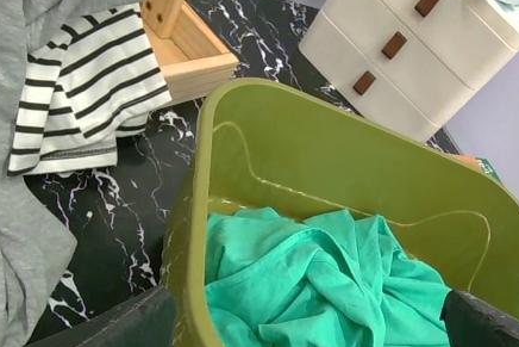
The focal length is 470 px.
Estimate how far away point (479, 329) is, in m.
0.123
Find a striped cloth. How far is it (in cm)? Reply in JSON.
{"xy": [95, 82], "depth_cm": 41.6}
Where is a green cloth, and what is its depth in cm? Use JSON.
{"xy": [323, 307], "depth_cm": 36.5}
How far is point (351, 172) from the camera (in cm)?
48.4
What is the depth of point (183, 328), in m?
0.266
